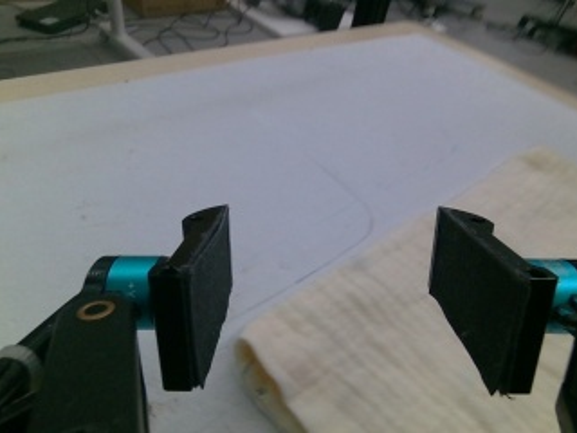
<question>Tell me how far into the scene the point at [15, 53] sits, measured from the camera. Measure in mm. Leave out the unit.</question>
<answer>1638</answer>
<question>Estimate the camera's range to the point at [40, 237]. Measure in mm. Leave out the unit.</question>
<answer>198</answer>
<question>Compute the depth of the point at [386, 213] in camera coordinates. Measure in mm. Leave out the unit.</question>
<answer>249</answer>
<question>What's the depth to the point at [422, 157]? Measure in mm. Leave out the unit.</question>
<answer>302</answer>
<question>Measured from the camera, is the point at [101, 231] farther than the point at [188, 168]?</question>
<answer>no</answer>
